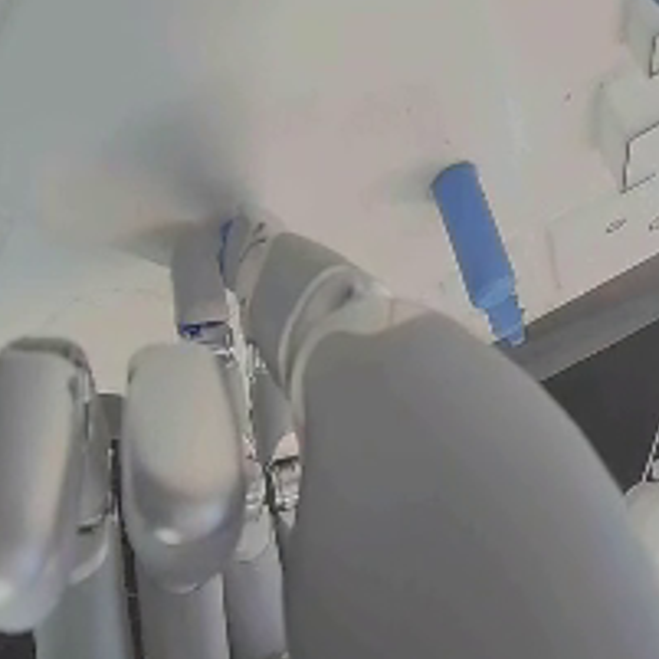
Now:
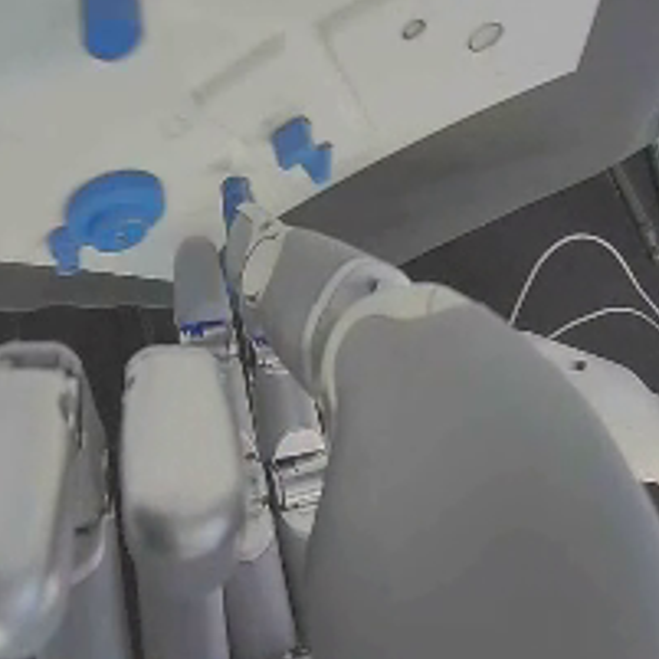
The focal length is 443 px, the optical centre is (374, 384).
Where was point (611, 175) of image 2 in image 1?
out of view
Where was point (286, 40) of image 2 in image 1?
[525, 240]
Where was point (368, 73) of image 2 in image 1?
[572, 256]
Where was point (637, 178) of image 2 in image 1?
out of view
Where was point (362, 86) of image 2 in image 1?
[563, 265]
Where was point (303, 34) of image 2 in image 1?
[538, 235]
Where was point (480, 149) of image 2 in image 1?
[626, 290]
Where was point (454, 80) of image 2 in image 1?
[627, 249]
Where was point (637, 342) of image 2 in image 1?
out of view
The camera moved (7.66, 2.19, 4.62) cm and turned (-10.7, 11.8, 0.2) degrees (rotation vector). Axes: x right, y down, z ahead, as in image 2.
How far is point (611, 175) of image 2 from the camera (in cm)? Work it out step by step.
Match in image 1: out of view, so can't triangulate
Depth ≈ 68.8 cm
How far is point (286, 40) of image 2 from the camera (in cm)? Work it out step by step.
Match in image 1: (525, 240)
Lens distortion: too large to triangulate
Depth ≈ 18.1 cm
